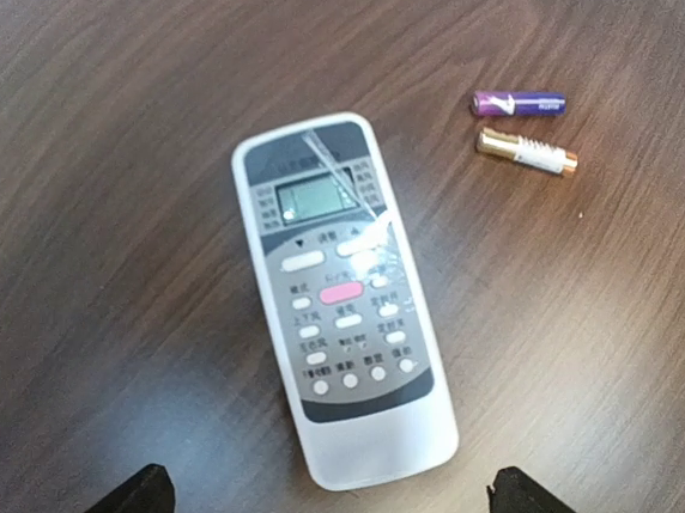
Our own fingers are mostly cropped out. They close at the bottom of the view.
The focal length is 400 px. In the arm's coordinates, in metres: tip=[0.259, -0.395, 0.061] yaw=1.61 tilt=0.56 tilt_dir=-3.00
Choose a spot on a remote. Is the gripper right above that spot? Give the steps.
Remote: at (337, 276)
Where the gripper would land: (338, 454)
Offset right in the image ≈ -0.001 m
Offset up in the image ≈ 0.061 m
Image right, in the arm's axes = (cos(yaw), sin(yaw)) = (cos(1.61), sin(1.61)) = (-0.039, 0.999)
Image up, in the arm's axes = (-sin(yaw), cos(yaw)) = (-0.999, -0.039)
Move = offset right × image right + offset up × image up = -0.001 × (-0.039, 0.999) + 0.061 × (-0.999, -0.039) = (-0.061, -0.003) m
Target = tip + move = (0.259, -0.395) + (-0.061, -0.003) = (0.198, -0.398) m
Length of the move = √((-0.061)² + (-0.003)²) = 0.061 m
Lined up (within 0.02 m)? 0.061 ≥ 0.02, so no
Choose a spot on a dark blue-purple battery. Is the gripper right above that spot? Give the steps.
Dark blue-purple battery: at (491, 103)
Where the gripper would land: (338, 454)
Offset right in the image ≈ 0.062 m
Offset up in the image ≈ 0.134 m
Image right, in the arm's axes = (cos(yaw), sin(yaw)) = (cos(1.61), sin(1.61)) = (-0.039, 0.999)
Image up, in the arm's axes = (-sin(yaw), cos(yaw)) = (-0.999, -0.039)
Move = offset right × image right + offset up × image up = 0.062 × (-0.039, 0.999) + 0.134 × (-0.999, -0.039) = (-0.136, 0.057) m
Target = tip + move = (0.259, -0.395) + (-0.136, 0.057) = (0.123, -0.338) m
Length of the move = √((-0.136)² + 0.057²) = 0.147 m
Lined up (within 0.02 m)? 0.147 ≥ 0.02, so no
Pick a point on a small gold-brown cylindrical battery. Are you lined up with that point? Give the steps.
Small gold-brown cylindrical battery: at (513, 147)
Where the gripper would land: (338, 454)
Offset right in the image ≈ 0.070 m
Offset up in the image ≈ 0.114 m
Image right, in the arm's axes = (cos(yaw), sin(yaw)) = (cos(1.61), sin(1.61)) = (-0.039, 0.999)
Image up, in the arm's axes = (-sin(yaw), cos(yaw)) = (-0.999, -0.039)
Move = offset right × image right + offset up × image up = 0.070 × (-0.039, 0.999) + 0.114 × (-0.999, -0.039) = (-0.117, 0.065) m
Target = tip + move = (0.259, -0.395) + (-0.117, 0.065) = (0.142, -0.330) m
Length of the move = √((-0.117)² + 0.065²) = 0.134 m
Lined up (within 0.02 m)? 0.134 ≥ 0.02, so no
